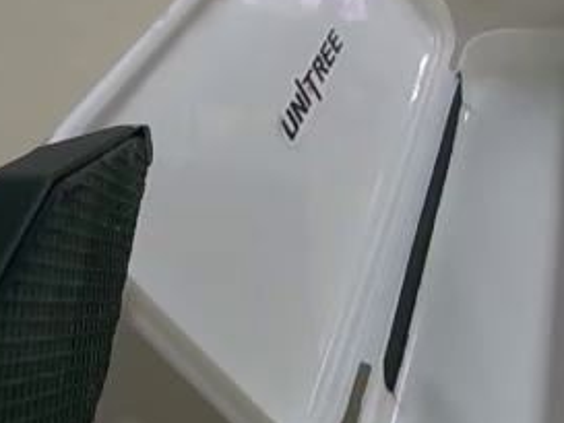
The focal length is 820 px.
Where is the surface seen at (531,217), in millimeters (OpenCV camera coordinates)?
(74, 2, 237)

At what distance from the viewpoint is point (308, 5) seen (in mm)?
234

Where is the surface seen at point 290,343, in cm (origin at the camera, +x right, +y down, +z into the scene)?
(0.2, 2.9, 18.5)

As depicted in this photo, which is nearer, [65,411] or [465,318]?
[65,411]

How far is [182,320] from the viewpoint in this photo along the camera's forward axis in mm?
161

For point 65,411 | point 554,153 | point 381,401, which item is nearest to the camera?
point 65,411

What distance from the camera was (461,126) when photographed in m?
0.28

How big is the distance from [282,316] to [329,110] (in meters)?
0.07

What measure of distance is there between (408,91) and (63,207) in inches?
7.93

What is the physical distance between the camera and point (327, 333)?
7.79 inches

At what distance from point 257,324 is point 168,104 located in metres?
0.05

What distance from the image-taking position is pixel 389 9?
0.27 m

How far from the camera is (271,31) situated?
21.7 cm

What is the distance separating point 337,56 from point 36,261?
0.583 feet

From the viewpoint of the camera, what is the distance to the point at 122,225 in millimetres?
97

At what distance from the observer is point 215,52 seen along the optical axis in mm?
196

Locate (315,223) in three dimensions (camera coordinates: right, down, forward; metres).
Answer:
(0.008, 0.003, 0.208)

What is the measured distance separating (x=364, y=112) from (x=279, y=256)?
6.8 centimetres

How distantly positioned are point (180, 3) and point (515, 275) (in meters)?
0.12

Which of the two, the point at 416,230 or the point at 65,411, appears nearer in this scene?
the point at 65,411

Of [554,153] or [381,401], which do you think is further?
[554,153]

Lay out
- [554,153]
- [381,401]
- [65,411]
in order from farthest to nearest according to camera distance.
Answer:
[554,153] > [381,401] > [65,411]

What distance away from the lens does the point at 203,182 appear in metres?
0.18
